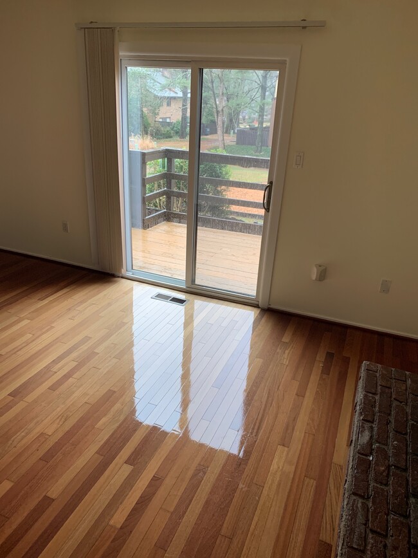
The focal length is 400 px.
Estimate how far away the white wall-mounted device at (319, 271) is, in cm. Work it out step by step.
Edges: (318, 264), (318, 281)
Real span ≈ 14.8 cm
Apparent span = 281 − 264 = 17 px
Distance from the camera = focal length × real span ÷ apparent span = 400 × 14.8 ÷ 17 = 348.2 cm
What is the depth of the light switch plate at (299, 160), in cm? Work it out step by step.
Edges: (299, 152), (297, 168)
Real span ≈ 13.1 cm
Apparent span = √((299 − 297)² + (168 − 152)²) = 16 px
Distance from the camera = focal length × real span ÷ apparent span = 400 × 13.1 ÷ 16 = 327.5 cm
